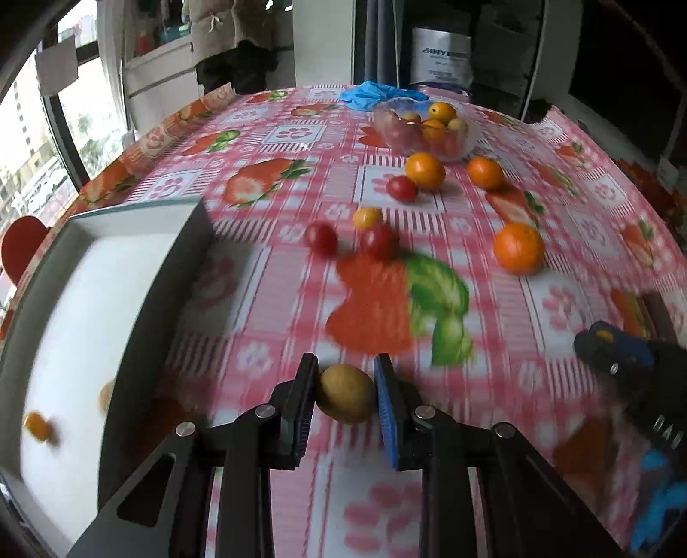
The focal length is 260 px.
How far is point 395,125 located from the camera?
22.2cm

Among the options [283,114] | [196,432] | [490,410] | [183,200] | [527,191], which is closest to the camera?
[196,432]

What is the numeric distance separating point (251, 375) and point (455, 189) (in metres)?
0.233

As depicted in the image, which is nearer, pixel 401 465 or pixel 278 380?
pixel 401 465

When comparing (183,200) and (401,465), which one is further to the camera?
(183,200)

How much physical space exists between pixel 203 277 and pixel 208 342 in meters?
0.051

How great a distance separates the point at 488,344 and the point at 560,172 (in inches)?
15.12

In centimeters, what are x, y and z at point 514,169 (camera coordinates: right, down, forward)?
(22.1, -16.3, 27.0)

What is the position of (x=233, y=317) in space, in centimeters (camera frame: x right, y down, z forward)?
(-6.6, 1.4, 14.6)

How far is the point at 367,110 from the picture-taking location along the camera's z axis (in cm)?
36.1

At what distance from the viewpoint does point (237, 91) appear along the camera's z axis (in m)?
0.881

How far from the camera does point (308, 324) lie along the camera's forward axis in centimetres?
14.5

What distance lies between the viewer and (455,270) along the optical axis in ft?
0.553

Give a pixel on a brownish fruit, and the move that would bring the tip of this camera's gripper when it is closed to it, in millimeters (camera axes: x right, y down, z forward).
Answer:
(346,399), offset (0, 5, -37)

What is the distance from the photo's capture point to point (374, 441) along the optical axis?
11.0cm

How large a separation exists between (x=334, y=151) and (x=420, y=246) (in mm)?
163

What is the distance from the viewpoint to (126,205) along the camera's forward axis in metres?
0.163

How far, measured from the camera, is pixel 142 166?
0.271 metres
